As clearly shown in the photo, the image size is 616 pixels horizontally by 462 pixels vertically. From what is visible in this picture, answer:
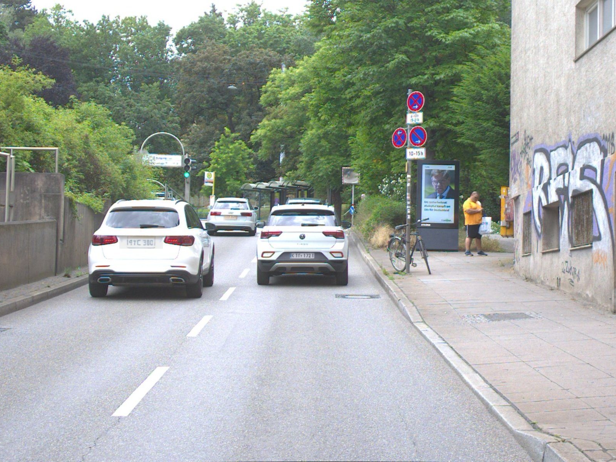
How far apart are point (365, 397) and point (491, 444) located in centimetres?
217

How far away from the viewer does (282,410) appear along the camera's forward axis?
10160 millimetres

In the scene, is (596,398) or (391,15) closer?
(596,398)

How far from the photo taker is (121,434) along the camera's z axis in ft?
29.7

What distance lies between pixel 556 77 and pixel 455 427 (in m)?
14.2

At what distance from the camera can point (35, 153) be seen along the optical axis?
2584cm

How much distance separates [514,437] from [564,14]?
14.1 metres

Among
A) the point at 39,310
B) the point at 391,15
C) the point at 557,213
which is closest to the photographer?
the point at 39,310

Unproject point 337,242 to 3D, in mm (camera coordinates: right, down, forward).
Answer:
(545, 219, 24432)

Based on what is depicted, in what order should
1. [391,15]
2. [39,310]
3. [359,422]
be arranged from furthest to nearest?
[391,15] > [39,310] > [359,422]

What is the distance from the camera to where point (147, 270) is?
20.7m

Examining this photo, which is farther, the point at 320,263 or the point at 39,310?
the point at 320,263

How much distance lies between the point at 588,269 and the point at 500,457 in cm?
1173

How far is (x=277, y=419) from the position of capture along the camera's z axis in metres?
9.69

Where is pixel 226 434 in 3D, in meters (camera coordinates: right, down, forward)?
(-0.56, 1.39, 9.06)

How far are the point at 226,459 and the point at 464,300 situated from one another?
1197cm

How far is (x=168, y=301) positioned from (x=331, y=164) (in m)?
55.5

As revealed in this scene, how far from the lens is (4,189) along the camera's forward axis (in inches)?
993

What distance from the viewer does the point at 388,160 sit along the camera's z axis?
184ft

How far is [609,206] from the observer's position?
18290mm

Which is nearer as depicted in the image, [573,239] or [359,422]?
[359,422]

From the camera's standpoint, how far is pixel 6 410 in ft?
33.1

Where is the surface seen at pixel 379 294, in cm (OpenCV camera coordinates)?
(127, 112, 2332)
